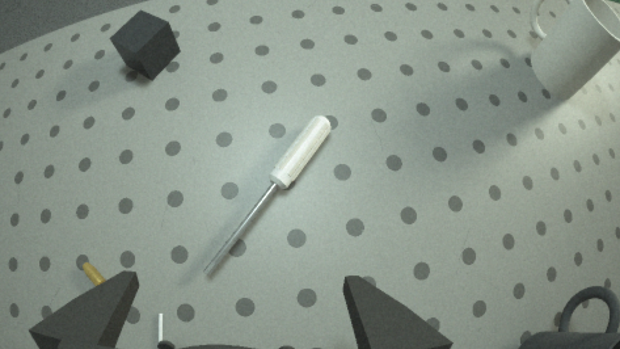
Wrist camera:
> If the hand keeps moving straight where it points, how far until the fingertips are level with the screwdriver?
10.8 centimetres
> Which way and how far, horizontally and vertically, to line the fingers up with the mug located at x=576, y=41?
right: 32.7 centimetres, up: 14.0 centimetres
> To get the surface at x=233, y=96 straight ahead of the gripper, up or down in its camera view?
up
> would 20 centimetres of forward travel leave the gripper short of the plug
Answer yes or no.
no
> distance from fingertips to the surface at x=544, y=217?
28.3 centimetres
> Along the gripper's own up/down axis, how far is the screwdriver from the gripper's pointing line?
up: 0.7 centimetres
